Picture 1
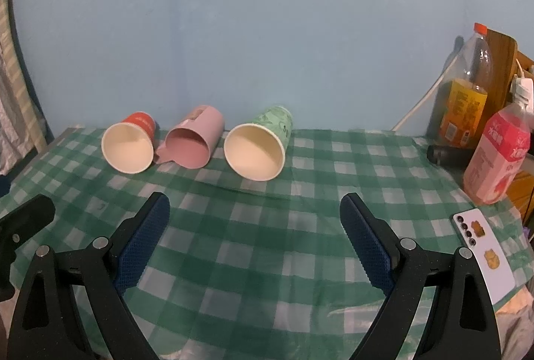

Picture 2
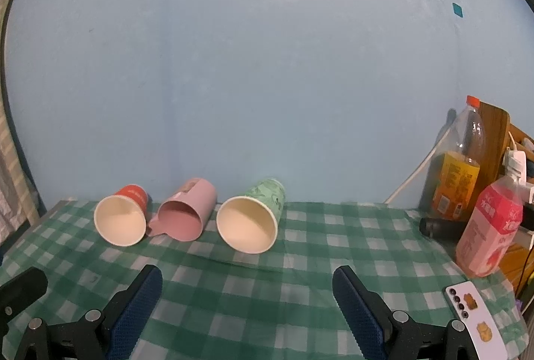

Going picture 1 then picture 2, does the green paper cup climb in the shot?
no

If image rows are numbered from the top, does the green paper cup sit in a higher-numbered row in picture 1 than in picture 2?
no

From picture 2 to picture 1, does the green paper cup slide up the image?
yes

